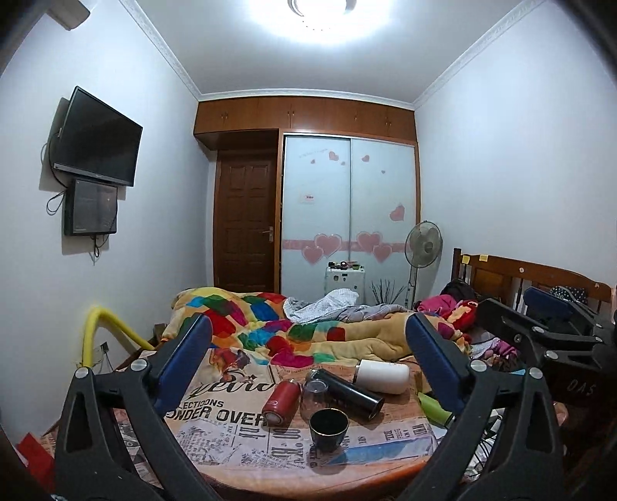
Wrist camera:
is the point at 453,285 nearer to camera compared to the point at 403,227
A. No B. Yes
B
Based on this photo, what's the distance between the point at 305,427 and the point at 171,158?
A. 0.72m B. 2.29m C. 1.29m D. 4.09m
B
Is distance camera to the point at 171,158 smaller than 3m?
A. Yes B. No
A
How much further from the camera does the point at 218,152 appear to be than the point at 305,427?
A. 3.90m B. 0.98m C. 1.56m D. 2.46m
D
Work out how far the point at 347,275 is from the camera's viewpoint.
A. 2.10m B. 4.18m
A
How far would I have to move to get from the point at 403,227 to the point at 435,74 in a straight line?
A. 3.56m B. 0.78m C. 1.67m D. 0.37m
C
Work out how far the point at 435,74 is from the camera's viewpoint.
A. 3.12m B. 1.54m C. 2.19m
B
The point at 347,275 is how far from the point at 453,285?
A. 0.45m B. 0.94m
B
